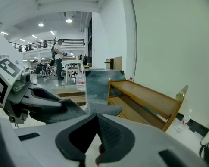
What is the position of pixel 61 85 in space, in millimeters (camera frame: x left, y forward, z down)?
(1312, 1734, 80)

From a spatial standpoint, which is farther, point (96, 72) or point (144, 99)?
point (96, 72)

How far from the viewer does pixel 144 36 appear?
0.687m

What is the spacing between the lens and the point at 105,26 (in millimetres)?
1311

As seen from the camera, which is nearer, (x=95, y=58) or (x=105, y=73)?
(x=105, y=73)

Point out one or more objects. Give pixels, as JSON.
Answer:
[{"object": "slipper", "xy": [102, 110]}]

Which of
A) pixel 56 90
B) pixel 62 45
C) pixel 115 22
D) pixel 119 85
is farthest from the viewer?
pixel 62 45

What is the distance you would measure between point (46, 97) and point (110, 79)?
2.334 ft

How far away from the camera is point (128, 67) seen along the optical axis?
889 mm

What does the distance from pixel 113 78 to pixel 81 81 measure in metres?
1.056

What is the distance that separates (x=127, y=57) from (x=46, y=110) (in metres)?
0.957

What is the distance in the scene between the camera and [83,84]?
1.647 meters

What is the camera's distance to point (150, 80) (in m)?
0.721

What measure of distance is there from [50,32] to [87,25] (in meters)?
3.853

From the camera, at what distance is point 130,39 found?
31.09 inches

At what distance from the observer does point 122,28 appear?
31.06 inches

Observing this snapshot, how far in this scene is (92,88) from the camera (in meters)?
0.788

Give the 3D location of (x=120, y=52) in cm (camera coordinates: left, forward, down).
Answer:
(-25.2, 96.4, -48.2)
